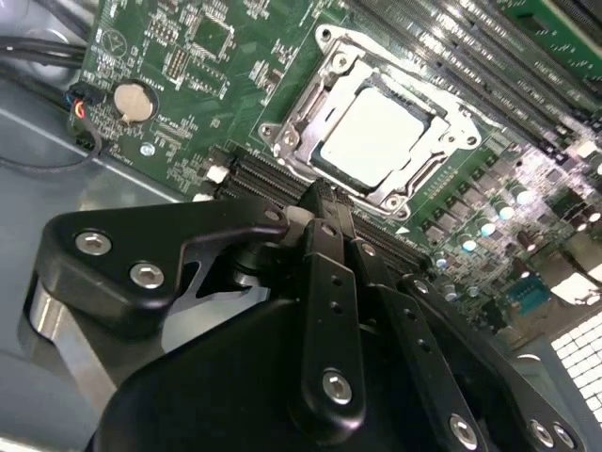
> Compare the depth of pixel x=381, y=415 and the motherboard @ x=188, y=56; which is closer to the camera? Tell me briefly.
Pixel x=381, y=415 is in front.
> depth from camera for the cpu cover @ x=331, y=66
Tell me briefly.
I'd estimate 17.6 cm.
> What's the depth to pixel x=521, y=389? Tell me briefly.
Close to 8.8 cm.
